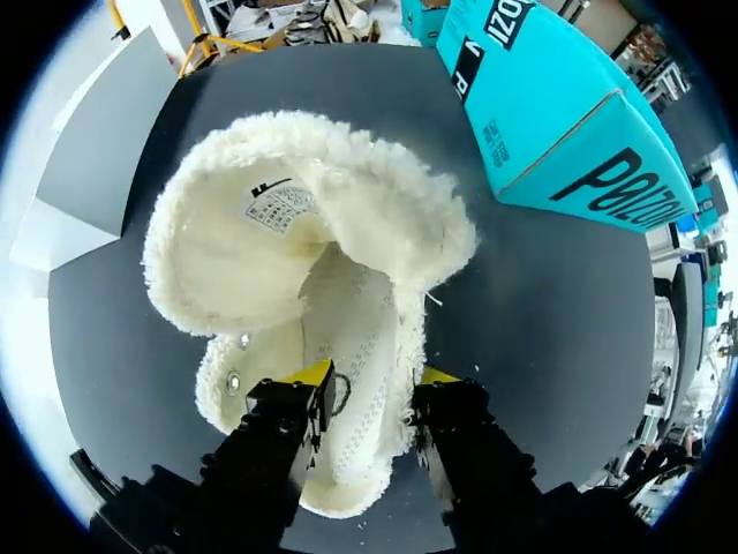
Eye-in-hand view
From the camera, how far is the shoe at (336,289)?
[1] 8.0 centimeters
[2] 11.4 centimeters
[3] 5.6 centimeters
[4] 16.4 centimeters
4

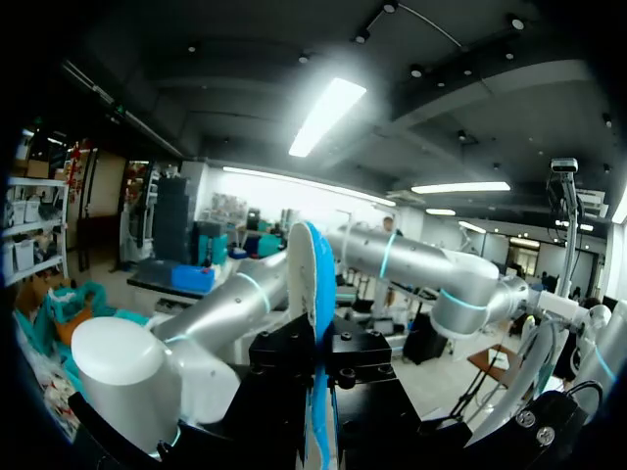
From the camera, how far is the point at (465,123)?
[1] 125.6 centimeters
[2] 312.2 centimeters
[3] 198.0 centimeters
3

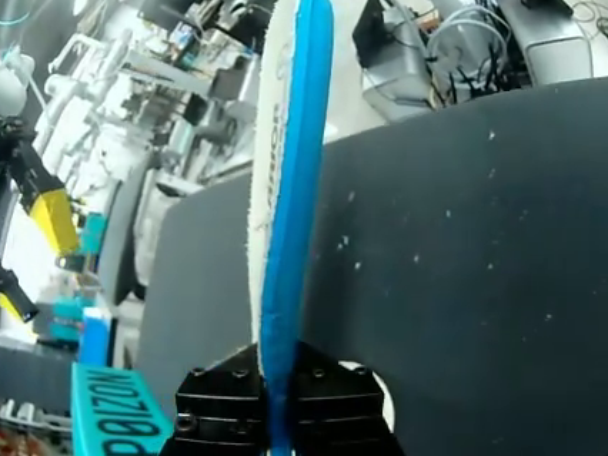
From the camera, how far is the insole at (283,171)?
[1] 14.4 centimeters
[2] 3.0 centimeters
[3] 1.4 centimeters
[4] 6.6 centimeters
4

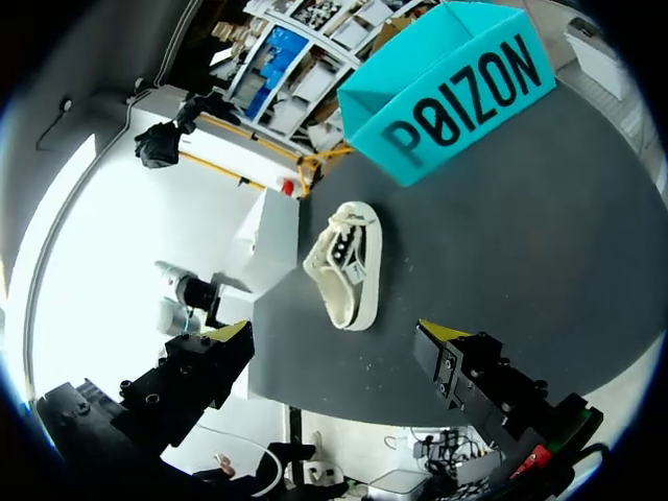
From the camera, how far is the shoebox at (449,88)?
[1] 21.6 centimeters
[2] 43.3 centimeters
1

